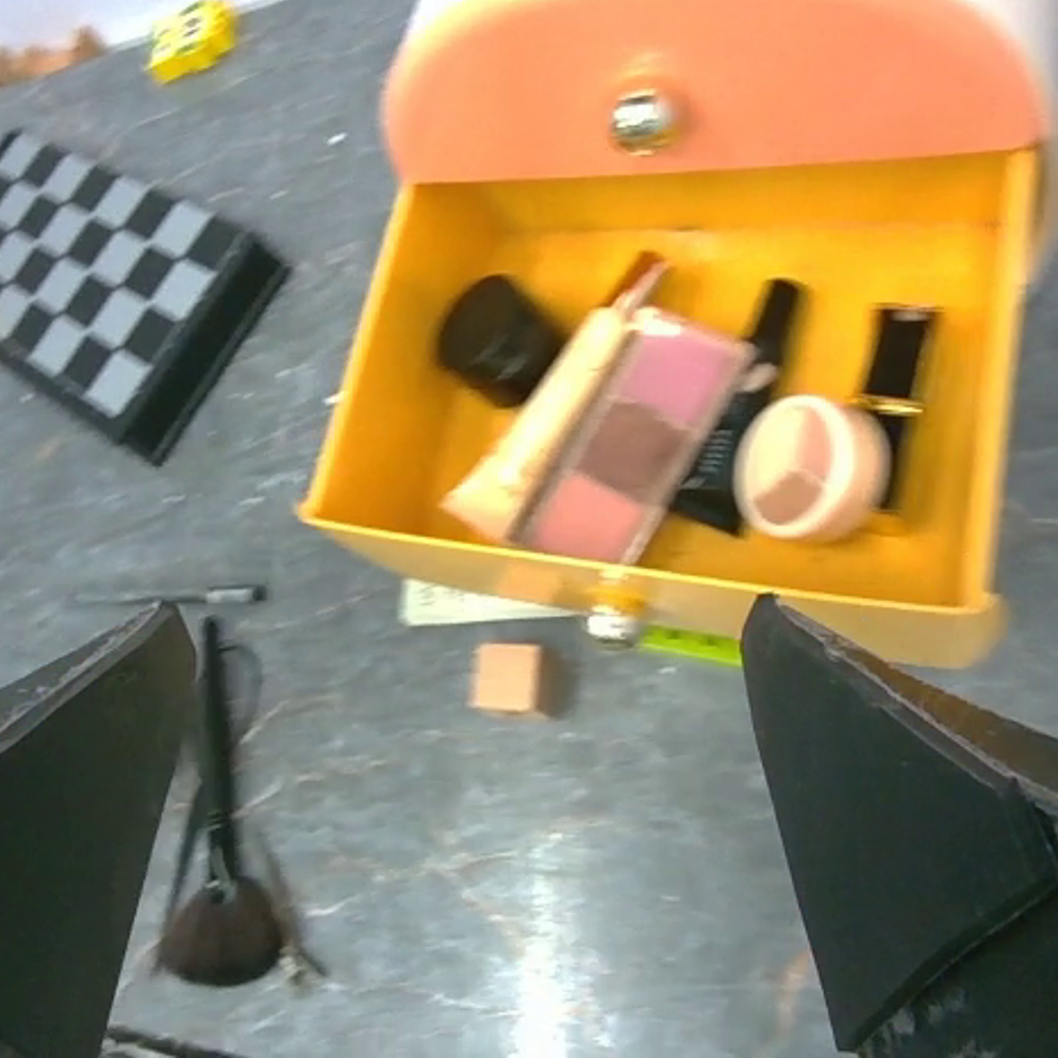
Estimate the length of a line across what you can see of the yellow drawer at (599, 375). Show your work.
Actual span: about 21.7 cm
Edge pixels: (350, 355), (1008, 409)
Span in the image = sqrt((1008 - 350)^2 + (409 - 355)^2) = 660 px
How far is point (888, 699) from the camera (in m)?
0.10
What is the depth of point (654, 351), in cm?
36.8
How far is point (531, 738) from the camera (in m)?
0.46
